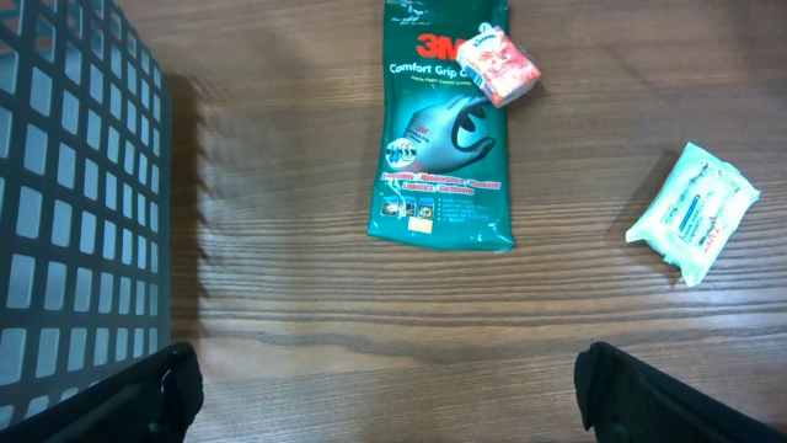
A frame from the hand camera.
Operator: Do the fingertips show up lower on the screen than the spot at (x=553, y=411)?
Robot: no
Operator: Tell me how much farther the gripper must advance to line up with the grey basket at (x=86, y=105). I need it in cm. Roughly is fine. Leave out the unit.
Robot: 20
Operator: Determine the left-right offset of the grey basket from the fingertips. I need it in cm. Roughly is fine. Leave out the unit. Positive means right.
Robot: -21
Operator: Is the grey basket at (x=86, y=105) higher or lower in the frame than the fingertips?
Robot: higher
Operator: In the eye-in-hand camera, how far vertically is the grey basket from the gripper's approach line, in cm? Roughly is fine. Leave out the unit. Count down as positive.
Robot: -3
